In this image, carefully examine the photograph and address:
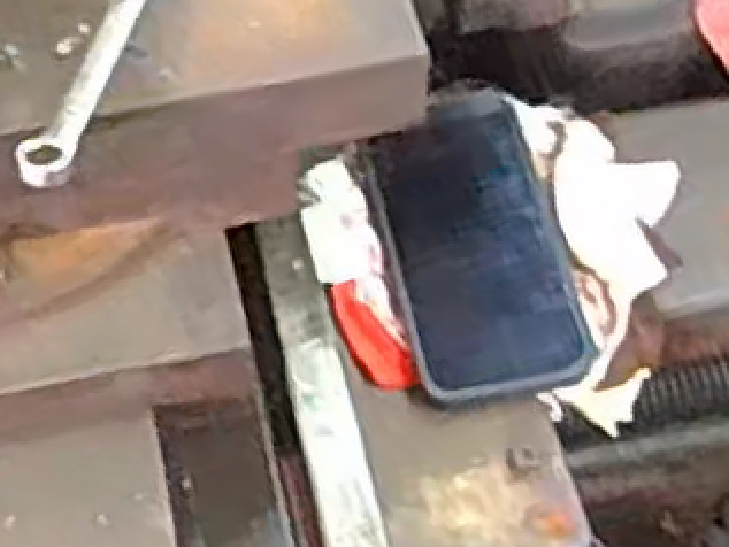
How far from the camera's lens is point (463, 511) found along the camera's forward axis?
63.9 cm

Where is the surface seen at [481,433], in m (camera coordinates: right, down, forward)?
(0.053, 0.072, 0.663)

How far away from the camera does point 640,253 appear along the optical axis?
708 millimetres

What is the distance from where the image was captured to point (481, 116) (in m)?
0.719

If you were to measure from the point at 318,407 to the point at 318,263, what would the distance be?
0.083m

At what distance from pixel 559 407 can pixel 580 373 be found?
1.9 cm

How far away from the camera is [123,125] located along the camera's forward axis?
0.580 metres

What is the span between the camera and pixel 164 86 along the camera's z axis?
0.579 meters

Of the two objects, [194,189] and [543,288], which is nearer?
[194,189]

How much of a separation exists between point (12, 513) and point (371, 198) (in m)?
0.232

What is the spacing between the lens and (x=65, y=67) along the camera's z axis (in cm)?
58.7

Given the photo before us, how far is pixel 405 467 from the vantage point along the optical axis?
0.657m

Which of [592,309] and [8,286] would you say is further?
[592,309]

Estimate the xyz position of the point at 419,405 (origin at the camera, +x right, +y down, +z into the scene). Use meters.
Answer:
(0.025, 0.060, 0.668)

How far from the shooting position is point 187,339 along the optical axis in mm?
612

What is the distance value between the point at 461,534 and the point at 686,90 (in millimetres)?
281

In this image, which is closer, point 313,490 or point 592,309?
point 313,490

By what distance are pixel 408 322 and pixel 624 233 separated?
4.63 inches

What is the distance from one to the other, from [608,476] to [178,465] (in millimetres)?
528

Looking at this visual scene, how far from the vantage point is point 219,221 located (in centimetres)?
63.9

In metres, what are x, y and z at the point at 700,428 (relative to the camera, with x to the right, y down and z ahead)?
(0.238, 0.111, 1.061)
